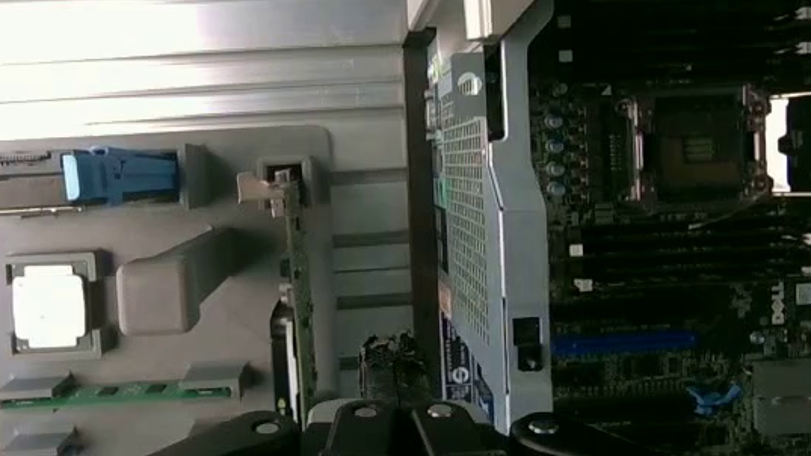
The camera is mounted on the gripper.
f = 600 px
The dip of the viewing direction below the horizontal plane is 84 deg.
